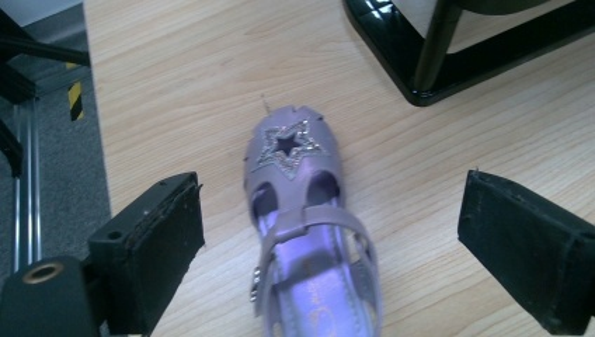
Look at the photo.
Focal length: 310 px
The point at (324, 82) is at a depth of 266 mm.
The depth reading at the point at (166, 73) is 297 mm.
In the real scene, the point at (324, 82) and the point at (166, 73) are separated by 156 mm, point to point.
